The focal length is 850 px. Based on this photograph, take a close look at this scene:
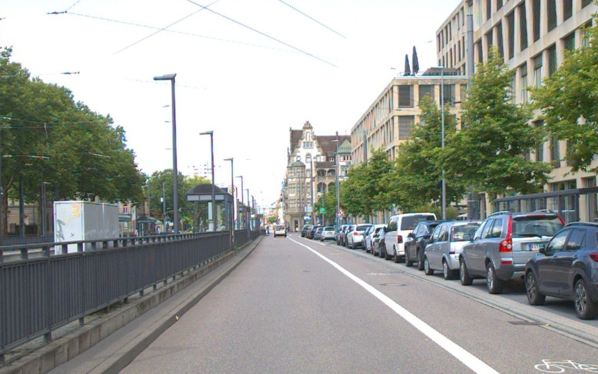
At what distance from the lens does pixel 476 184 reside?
37.3 metres

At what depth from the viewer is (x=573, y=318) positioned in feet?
44.3

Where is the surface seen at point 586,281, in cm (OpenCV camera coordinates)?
(463, 144, 1354)

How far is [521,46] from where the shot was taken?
5500 cm

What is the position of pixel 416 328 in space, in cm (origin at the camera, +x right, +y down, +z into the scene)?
(172, 197, 1234)

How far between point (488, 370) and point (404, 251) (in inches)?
1035

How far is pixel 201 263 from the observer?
79.3ft

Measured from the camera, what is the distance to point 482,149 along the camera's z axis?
36550mm

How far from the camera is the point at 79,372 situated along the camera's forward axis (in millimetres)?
7623

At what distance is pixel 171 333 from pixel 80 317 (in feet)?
5.70

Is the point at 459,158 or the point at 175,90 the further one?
the point at 459,158

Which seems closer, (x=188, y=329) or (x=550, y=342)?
(x=550, y=342)

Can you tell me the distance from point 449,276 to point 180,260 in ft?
27.9

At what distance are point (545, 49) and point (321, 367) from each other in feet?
144

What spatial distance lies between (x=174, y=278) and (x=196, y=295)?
1845mm

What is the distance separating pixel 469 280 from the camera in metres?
21.7

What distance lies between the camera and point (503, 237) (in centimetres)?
1856

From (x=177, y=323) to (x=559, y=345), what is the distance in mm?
5665

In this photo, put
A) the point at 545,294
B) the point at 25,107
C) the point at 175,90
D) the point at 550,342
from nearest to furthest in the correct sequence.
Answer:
the point at 550,342
the point at 545,294
the point at 175,90
the point at 25,107

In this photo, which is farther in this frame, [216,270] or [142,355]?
[216,270]

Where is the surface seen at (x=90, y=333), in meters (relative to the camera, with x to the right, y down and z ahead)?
(-2.37, 1.58, 9.68)

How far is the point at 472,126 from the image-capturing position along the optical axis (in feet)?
121

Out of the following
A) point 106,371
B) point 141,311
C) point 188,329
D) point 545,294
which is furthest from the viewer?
point 545,294
